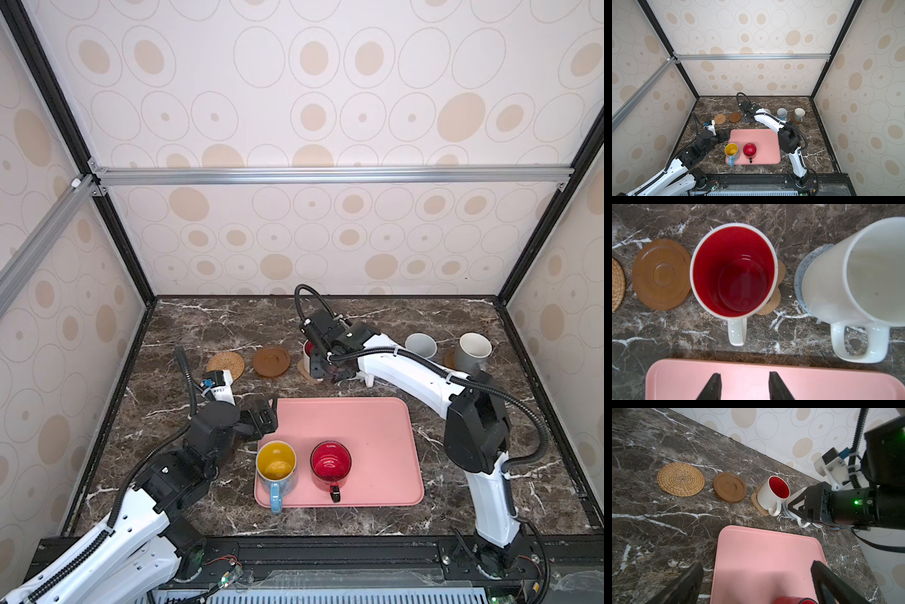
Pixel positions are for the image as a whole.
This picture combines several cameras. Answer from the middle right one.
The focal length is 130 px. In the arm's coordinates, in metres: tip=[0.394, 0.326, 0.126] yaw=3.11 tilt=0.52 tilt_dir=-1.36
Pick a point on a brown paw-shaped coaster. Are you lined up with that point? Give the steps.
Brown paw-shaped coaster: pixel (772, 303)
Spot straight below the gripper: (753, 342)
Error right in the picture ~ 0.029 m
Error up in the picture ~ 0.058 m
Picture right, in the arm's axes = (cos(yaw), sin(yaw)) = (cos(3.11), sin(3.11)) = (-1.000, 0.032)
Picture up, in the arm's axes = (-sin(yaw), cos(yaw)) = (-0.032, -1.000)
Move = error right * picture right + error up * picture up = 0.029 * (-1.000, 0.032) + 0.058 * (-0.032, -1.000) = (-0.031, -0.057) m
Goal = tip + move = (0.394, 0.326) + (-0.031, -0.057) = (0.363, 0.269) m
Distance to move = sqrt((-0.031)**2 + (-0.057)**2) = 0.065 m
Lined up (within 0.02 m)? 0.065 >= 0.02, so no
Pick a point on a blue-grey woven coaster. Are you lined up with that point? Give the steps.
Blue-grey woven coaster: pixel (802, 272)
Spot straight below the gripper: (753, 342)
Error right in the picture ~ 0.075 m
Error up in the picture ~ 0.101 m
Picture right, in the arm's axes = (cos(yaw), sin(yaw)) = (cos(3.11), sin(3.11)) = (-1.000, 0.032)
Picture up, in the arm's axes = (-sin(yaw), cos(yaw)) = (-0.032, -1.000)
Move = error right * picture right + error up * picture up = 0.075 * (-1.000, 0.032) + 0.101 * (-0.032, -1.000) = (-0.078, -0.099) m
Goal = tip + move = (0.394, 0.326) + (-0.078, -0.099) = (0.316, 0.227) m
Distance to move = sqrt((-0.078)**2 + (-0.099)**2) = 0.126 m
Lined up (within 0.02 m)? 0.126 >= 0.02, so no
